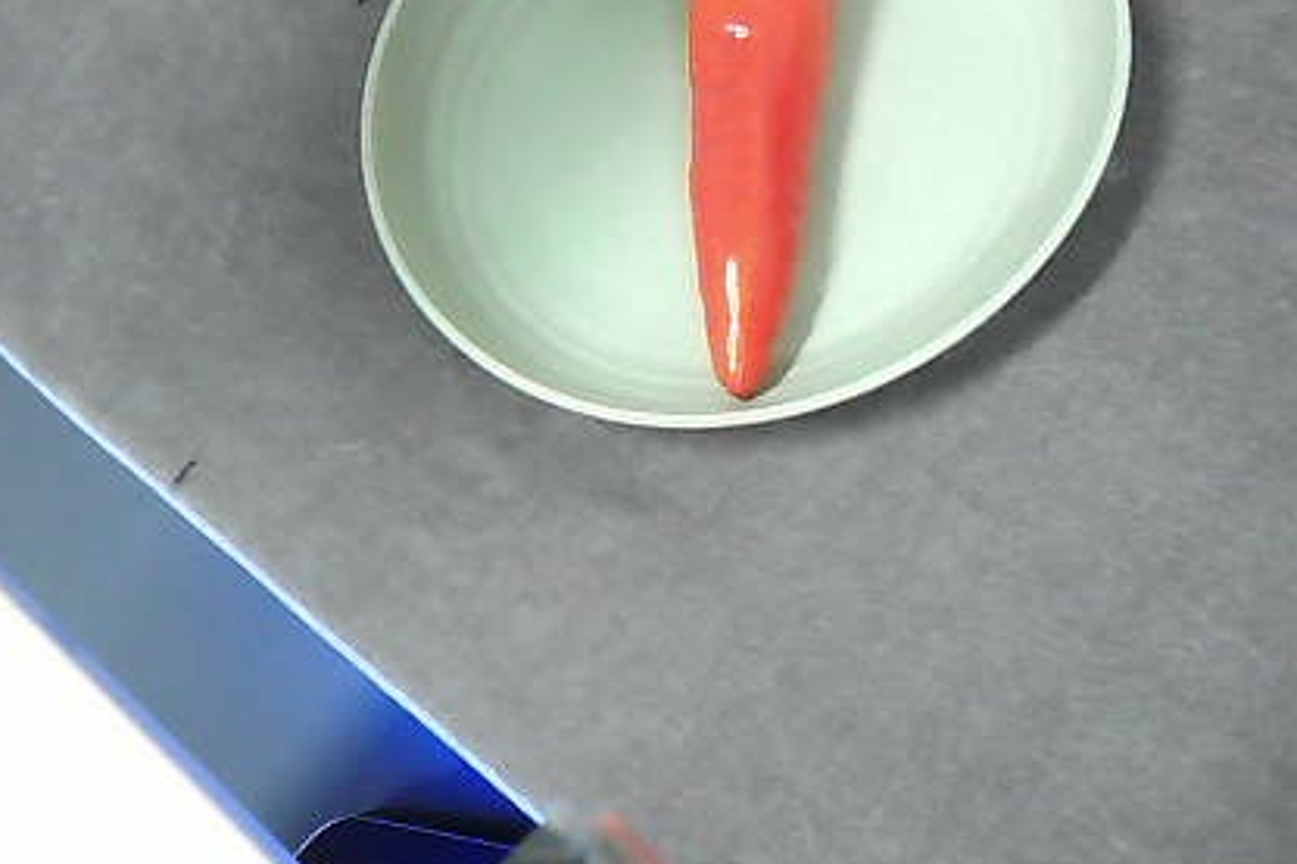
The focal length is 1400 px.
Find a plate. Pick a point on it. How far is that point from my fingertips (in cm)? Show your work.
Where the fingertips would meet: pixel (581, 853), depth ≈ 13.4 cm
Plate: pixel (528, 88), depth ≈ 40.6 cm
Ahead = object depth − fingertip depth = 40.6 − 13.4 = 27.2 cm
Right of the fingertips ≈ -1.6 cm
Down from the fingertips ≈ -16.8 cm
Distance = √(ahead² + right² + down²) = √(27.2² + (-1.6)² + (-16.8)²) = 32.0 cm
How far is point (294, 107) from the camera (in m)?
0.423
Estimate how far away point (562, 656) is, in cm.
35.5
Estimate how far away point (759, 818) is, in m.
0.333
